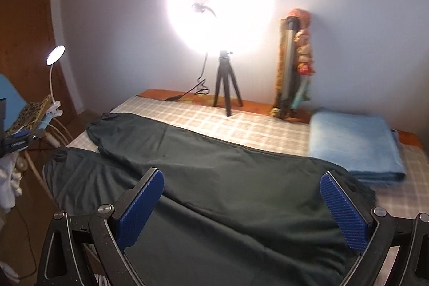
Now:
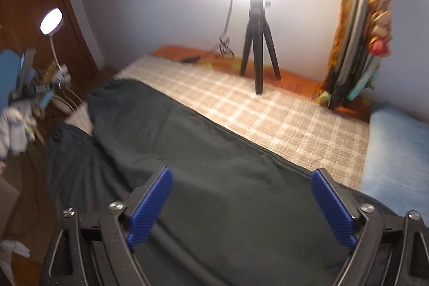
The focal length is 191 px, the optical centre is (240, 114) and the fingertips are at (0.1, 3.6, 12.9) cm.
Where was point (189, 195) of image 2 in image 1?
[190, 174]
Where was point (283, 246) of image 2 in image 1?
[262, 197]
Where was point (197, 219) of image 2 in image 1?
[198, 188]
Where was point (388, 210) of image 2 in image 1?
[332, 165]
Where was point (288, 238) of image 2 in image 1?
[264, 192]
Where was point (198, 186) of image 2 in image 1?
[196, 168]
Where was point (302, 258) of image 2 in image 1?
[278, 203]
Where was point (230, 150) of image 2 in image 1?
[214, 148]
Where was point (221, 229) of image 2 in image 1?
[216, 191]
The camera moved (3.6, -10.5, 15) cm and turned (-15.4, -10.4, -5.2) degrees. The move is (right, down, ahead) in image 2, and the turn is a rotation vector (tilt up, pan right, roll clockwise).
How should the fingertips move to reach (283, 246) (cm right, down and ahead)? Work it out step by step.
Match in image 1: (262, 197)
Lens distortion: too large to triangulate
Depth ~ 19.8 cm
Right of the camera ~ 5.5 cm
Down from the camera ~ 17.1 cm
Offset = (right, down, depth) - fingertips = (5.5, 17.1, 19.8) - (0.1, 3.6, 12.9) = (5.4, 13.5, 6.9) cm
Is that point where the fingertips would close? no
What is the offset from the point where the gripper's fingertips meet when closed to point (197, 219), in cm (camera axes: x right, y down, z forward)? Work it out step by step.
Match in image 1: (198, 188)
Lens distortion: too large to triangulate
Depth ~ 22.7 cm
Right of the camera ~ -5.9 cm
Down from the camera ~ 14.4 cm
Offset = (right, down, depth) - fingertips = (-5.9, 14.4, 22.7) - (0.1, 3.6, 12.9) = (-6.0, 10.8, 9.8) cm
Is that point where the fingertips would close? no
